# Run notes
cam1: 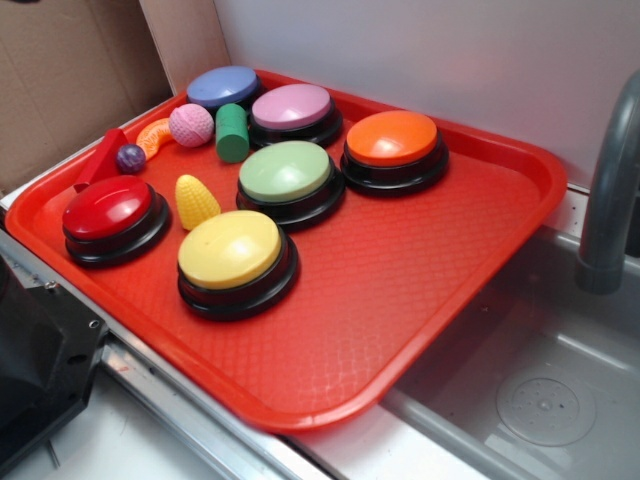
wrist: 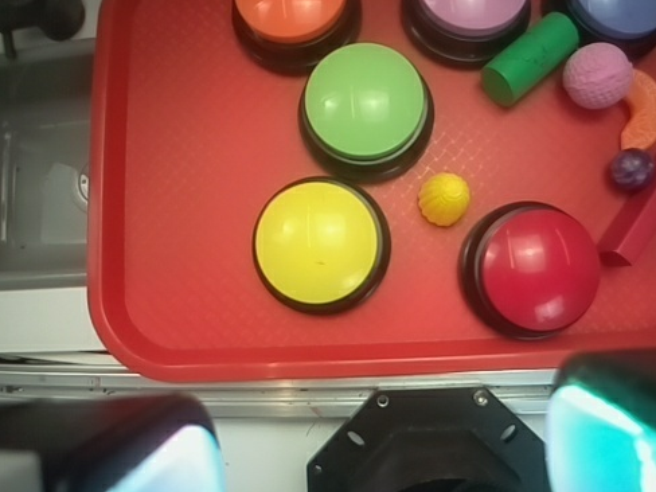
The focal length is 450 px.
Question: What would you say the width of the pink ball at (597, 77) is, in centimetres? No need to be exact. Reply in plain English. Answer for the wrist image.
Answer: The width across the pink ball at (597, 77) works out to 4 cm.

